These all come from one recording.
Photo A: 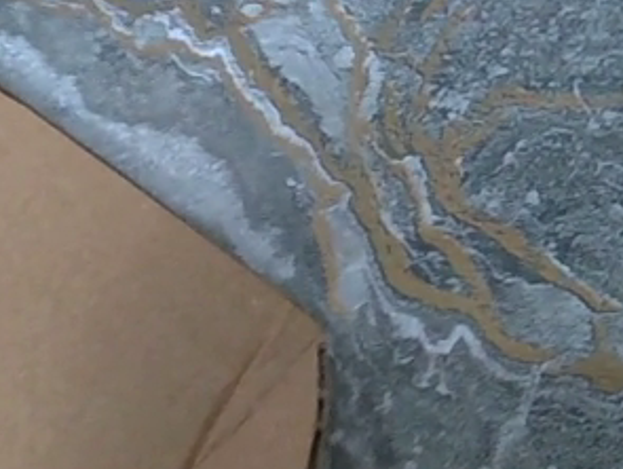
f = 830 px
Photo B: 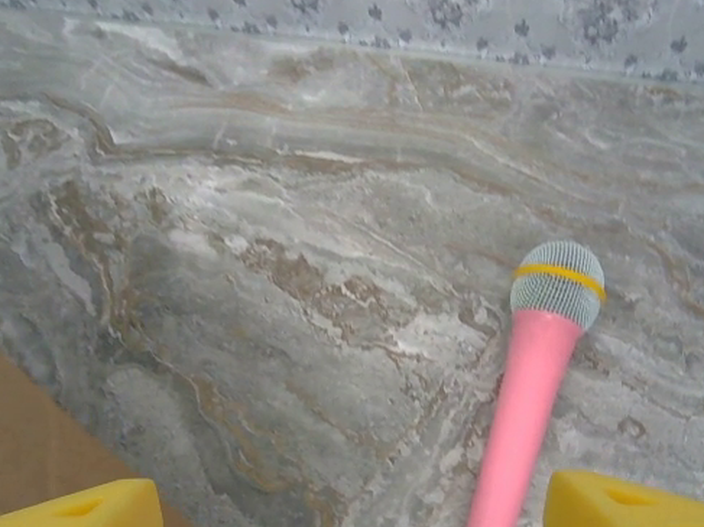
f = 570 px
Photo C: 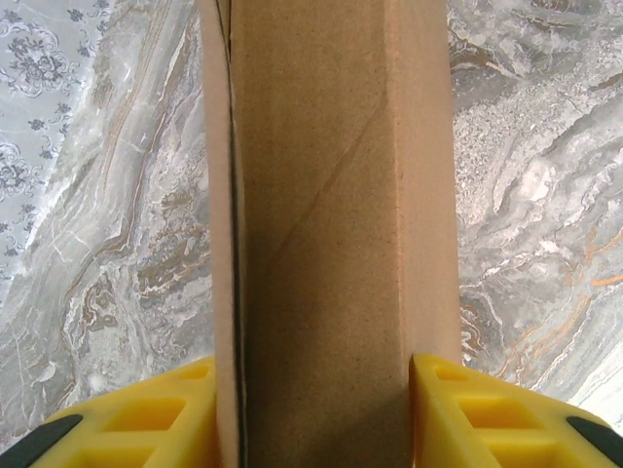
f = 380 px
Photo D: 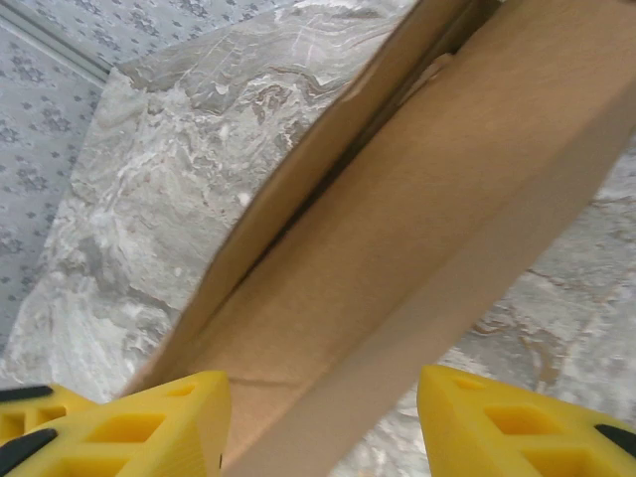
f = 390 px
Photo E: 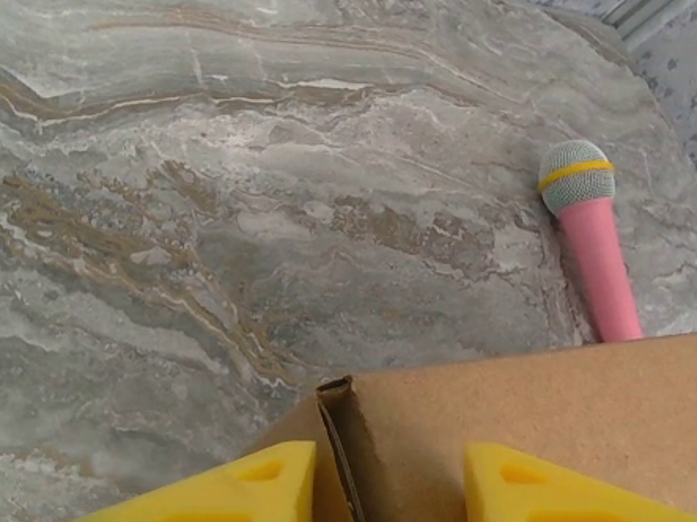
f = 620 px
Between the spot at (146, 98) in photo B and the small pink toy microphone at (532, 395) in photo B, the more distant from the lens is the spot at (146, 98) in photo B.
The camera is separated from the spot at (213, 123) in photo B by forty-three centimetres.
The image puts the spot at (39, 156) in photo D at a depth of sixty-seven centimetres.
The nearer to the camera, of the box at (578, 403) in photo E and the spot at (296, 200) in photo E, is the box at (578, 403) in photo E.
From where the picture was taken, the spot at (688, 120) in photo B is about forty-two centimetres away.
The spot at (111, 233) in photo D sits fifty-three centimetres from the camera.
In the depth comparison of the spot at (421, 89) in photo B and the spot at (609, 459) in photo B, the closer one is the spot at (609, 459) in photo B.
